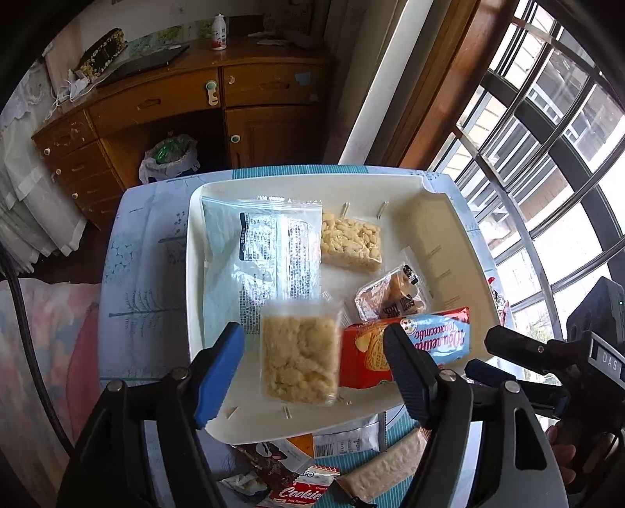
Prompt: Camera-wise, the spot at pixel (277, 204) or the spot at pixel (396, 187), which is closer?
Response: The spot at pixel (277, 204)

Prompt: How long would a straight line from the spot at pixel (241, 194) to the spot at pixel (421, 220) be, in m? Roughly is fine.
Response: 0.26 metres

Prompt: In three-dimensional space, how far apart are the spot at pixel (439, 217) and the spot at pixel (277, 204), in m? Roughly is fine.
Response: 0.23 metres

Prompt: The spot at pixel (421, 220) — depth, in m? Roughly is fine.
Response: 0.34 metres

Prompt: From this vantage point, how far off is the spot at pixel (241, 194), in m? Roughly is fine.
Response: 0.25 metres

Prompt: The spot at pixel (488, 262) further away than the spot at pixel (132, 297)?
Response: Yep

Prompt: What's the camera depth reading for the spot at pixel (439, 217), in m? Roughly is fine.
Response: 0.30 metres

Prompt: If I drew a straight line from the spot at pixel (488, 262) to the spot at pixel (396, 187), how long would it be, in m? Roughly is fine.
Response: 0.24 metres

